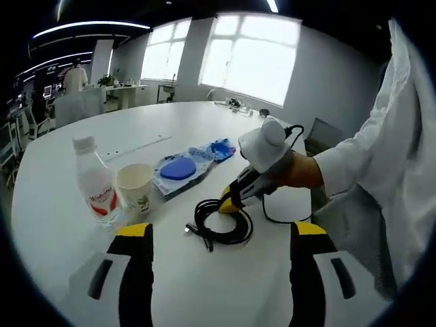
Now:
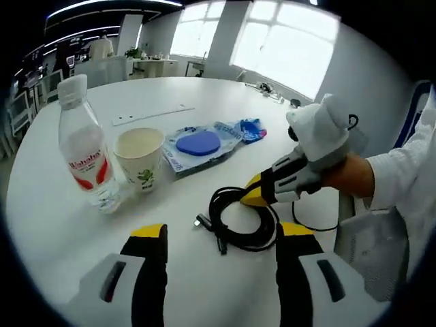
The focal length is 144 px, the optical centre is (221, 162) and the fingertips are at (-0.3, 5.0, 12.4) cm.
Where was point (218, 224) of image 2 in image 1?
[202, 228]
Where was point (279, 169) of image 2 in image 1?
[242, 179]
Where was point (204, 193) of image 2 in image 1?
[188, 208]
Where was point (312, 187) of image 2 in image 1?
[268, 189]
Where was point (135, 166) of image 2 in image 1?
[135, 194]
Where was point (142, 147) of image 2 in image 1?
[139, 179]
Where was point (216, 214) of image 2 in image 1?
[201, 221]
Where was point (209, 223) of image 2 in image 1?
[196, 229]
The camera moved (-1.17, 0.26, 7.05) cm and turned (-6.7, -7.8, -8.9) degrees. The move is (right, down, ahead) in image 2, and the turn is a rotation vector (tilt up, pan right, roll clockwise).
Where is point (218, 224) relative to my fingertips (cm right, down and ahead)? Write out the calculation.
In image 1: (202, 228)
Lens distortion: too large to triangulate
Estimated depth: about 17.6 cm
Right of the camera: about -0.5 cm
Down from the camera: about 8.2 cm
From the fingertips = (right, down, depth) - fingertips = (-0.5, 8.2, 17.6) - (-0.3, 5.0, 12.4) = (-0.2, 3.2, 5.2) cm
If I closed now, would that point be between the fingertips? no
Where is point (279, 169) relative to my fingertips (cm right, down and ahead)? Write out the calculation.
In image 1: (242, 179)
Lens distortion: too large to triangulate
Estimated depth: about 20.9 cm
Right of the camera: about 8.9 cm
Down from the camera: about 1.1 cm
From the fingertips = (right, down, depth) - fingertips = (8.9, 1.1, 20.9) - (-0.3, 5.0, 12.4) = (9.2, -3.9, 8.5) cm
If I closed now, would that point be between the fingertips? no
